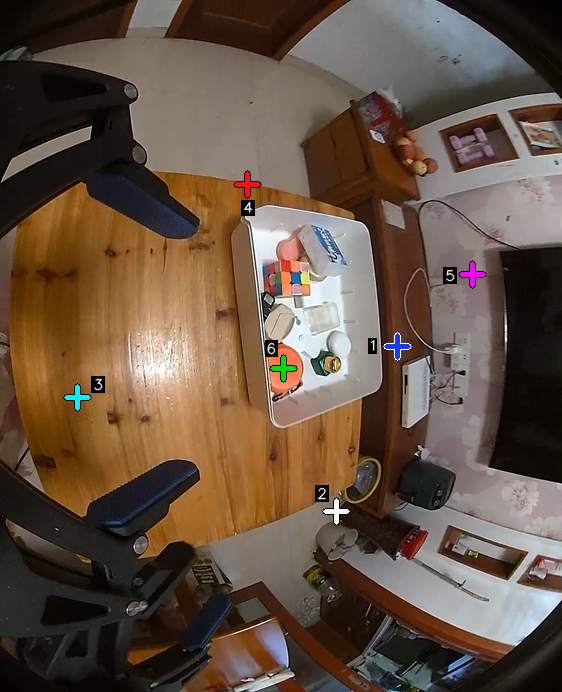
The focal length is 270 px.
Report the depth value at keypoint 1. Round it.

110 centimetres, roughly.

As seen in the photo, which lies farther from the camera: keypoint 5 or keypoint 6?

Keypoint 5 is the more distant one.

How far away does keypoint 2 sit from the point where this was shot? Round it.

I'd estimate 151 centimetres.

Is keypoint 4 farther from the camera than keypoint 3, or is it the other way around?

Keypoint 4 is the farther one.

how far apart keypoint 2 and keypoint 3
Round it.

It comes to 174 centimetres.

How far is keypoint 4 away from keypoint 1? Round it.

Estimated: 96 centimetres.

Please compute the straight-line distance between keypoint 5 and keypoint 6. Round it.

121 centimetres or so.

